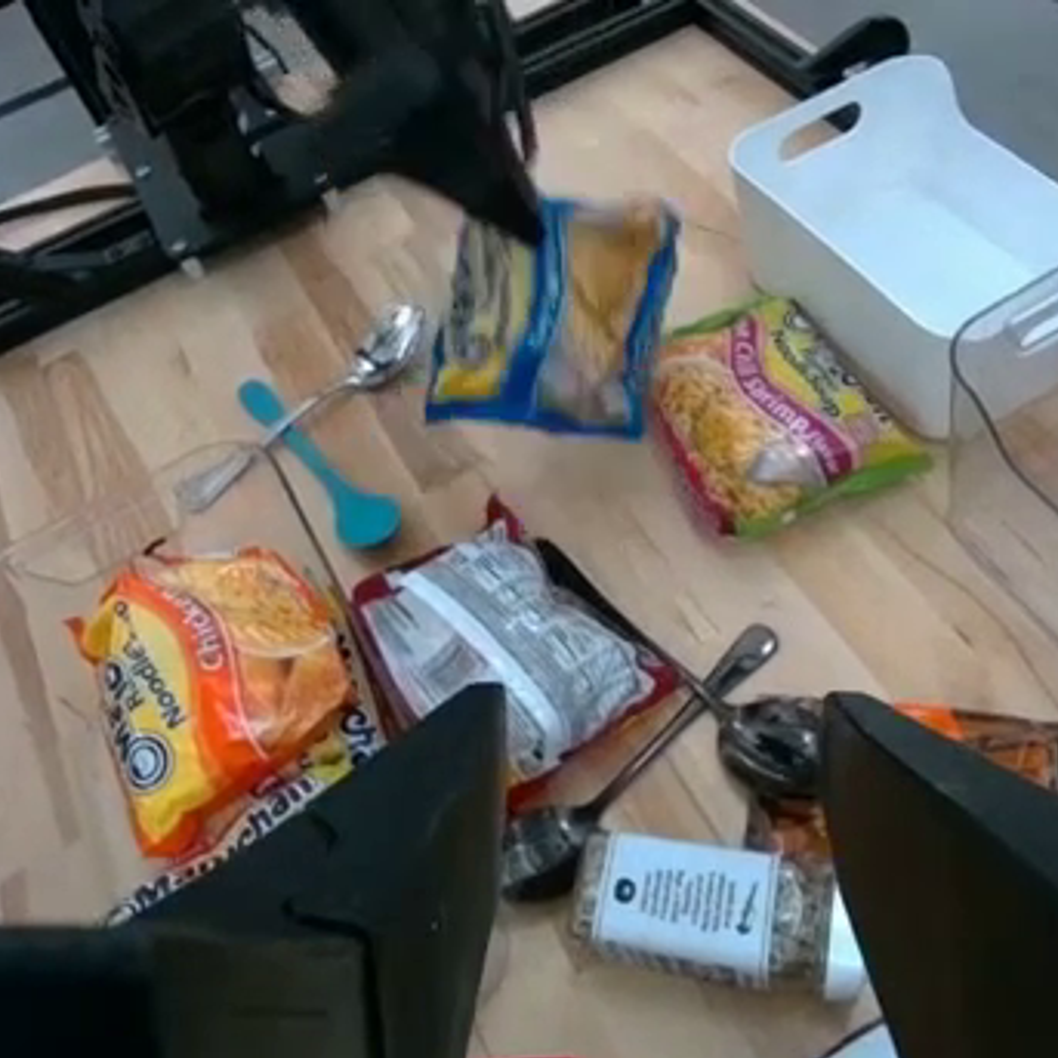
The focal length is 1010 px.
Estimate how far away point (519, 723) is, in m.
0.418
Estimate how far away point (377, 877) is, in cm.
6.5
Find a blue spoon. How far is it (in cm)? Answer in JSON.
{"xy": [365, 510], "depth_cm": 53.9}
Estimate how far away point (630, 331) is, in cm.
46.9
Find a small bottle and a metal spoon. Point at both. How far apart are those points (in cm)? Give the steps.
Small bottle: at (729, 914), depth: about 36.1 cm
Metal spoon: at (550, 831), depth: about 41.6 cm
Offset in the image plane: about 6.8 cm
Depth offset = 41.6 - 36.1 = 5.5 cm
Straight-line distance = sqrt(offset in the image plane^2 + depth offset^2) = sqrt(6.8^2 + 5.5^2) = 8.7 cm
